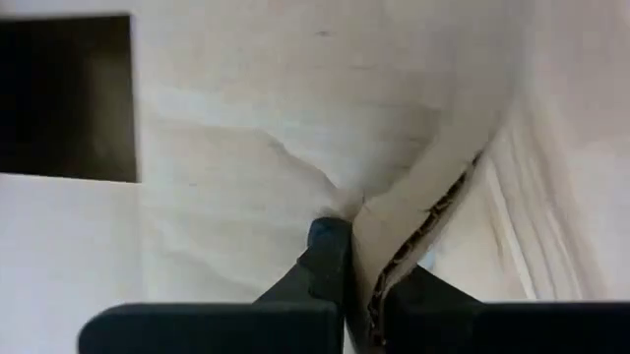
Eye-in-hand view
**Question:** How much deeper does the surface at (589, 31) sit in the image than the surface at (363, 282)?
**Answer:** 105 mm

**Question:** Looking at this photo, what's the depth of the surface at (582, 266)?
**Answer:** 212 mm

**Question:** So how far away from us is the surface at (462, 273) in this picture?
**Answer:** 232 mm

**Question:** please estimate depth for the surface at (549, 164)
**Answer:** 205 mm

